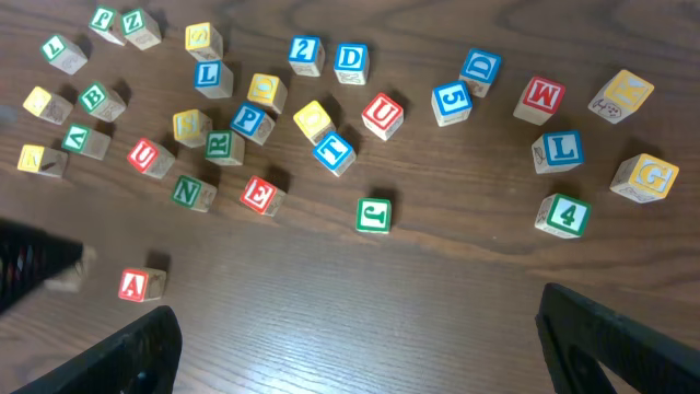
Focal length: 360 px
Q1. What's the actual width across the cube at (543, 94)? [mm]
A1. 32 mm.

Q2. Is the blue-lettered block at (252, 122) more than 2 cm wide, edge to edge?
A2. Yes.

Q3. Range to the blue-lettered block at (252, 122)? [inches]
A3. 14.5 in.

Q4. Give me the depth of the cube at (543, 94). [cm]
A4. 32.2 cm.

